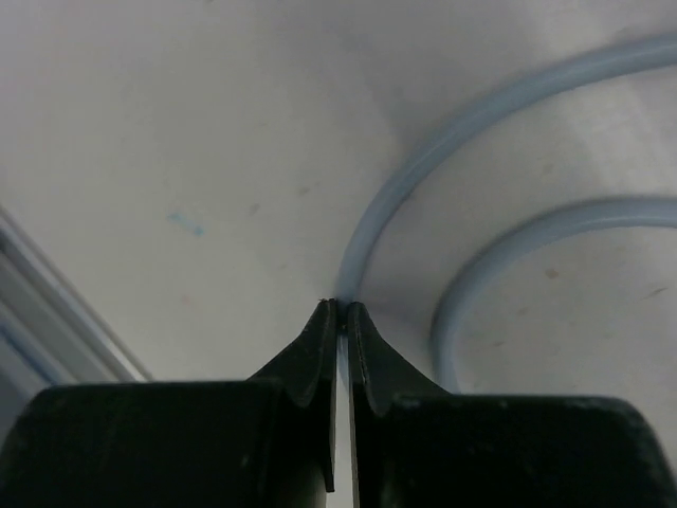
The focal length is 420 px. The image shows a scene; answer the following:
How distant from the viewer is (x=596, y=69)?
0.341 feet

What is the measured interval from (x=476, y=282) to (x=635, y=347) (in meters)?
0.054

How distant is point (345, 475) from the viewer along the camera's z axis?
11.4 centimetres

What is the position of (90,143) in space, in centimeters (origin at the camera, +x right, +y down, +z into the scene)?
(-9.8, -4.5, 15.8)

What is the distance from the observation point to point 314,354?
9.4 centimetres

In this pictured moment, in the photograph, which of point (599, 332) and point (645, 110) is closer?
point (645, 110)

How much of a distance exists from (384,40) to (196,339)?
143 millimetres

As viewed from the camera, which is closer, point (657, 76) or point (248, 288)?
point (657, 76)

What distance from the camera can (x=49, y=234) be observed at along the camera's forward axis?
0.185 metres

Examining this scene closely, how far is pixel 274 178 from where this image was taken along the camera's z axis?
142 millimetres

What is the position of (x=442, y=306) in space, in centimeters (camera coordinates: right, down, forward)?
(3.3, 1.6, 14.5)

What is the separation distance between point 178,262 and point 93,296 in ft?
0.191

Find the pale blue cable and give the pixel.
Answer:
(423, 159)

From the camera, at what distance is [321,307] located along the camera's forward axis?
13.3cm

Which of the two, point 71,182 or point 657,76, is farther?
point 71,182

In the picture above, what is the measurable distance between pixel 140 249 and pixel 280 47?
0.102 meters

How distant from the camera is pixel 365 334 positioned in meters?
0.107

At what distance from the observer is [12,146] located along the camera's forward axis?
170mm
